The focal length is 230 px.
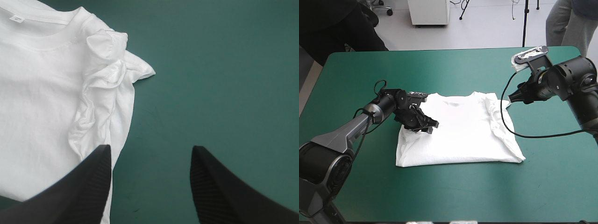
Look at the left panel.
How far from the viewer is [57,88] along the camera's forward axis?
1.130 feet

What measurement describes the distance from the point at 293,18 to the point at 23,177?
52.9cm

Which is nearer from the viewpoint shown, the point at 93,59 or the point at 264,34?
the point at 93,59

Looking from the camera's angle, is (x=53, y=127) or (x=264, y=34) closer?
(x=53, y=127)

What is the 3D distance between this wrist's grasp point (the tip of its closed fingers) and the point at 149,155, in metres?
0.241

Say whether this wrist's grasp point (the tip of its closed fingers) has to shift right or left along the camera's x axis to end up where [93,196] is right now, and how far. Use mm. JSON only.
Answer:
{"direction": "left", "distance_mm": 23}

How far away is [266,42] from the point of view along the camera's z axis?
0.421 metres

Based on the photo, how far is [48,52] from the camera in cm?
35.5

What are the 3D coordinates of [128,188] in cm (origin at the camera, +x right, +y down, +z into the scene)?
(-3.1, 13.1, 34.5)

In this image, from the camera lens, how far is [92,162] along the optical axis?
0.316 ft

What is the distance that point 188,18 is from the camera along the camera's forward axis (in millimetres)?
405

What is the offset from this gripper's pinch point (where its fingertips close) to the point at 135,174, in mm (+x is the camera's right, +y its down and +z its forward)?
(-22, 80, 227)

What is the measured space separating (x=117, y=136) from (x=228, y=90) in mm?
202

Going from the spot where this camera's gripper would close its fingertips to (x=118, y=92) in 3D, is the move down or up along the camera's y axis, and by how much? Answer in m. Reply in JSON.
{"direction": "up", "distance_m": 0.046}

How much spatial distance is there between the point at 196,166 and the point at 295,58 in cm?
41.5

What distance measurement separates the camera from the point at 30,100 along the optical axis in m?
0.338

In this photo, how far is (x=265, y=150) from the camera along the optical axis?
1.275 ft

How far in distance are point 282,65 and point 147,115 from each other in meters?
0.264

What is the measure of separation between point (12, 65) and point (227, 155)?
35.7cm

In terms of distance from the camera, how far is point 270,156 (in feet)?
1.274

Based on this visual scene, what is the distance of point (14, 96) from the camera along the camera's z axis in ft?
1.098

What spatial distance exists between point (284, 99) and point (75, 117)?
0.355 m

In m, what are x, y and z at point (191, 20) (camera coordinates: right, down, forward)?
(0.074, -0.141, 0.406)

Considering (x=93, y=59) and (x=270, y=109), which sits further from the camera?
(x=270, y=109)

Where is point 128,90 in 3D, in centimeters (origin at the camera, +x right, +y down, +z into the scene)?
(-3.2, -1.7, 36.3)
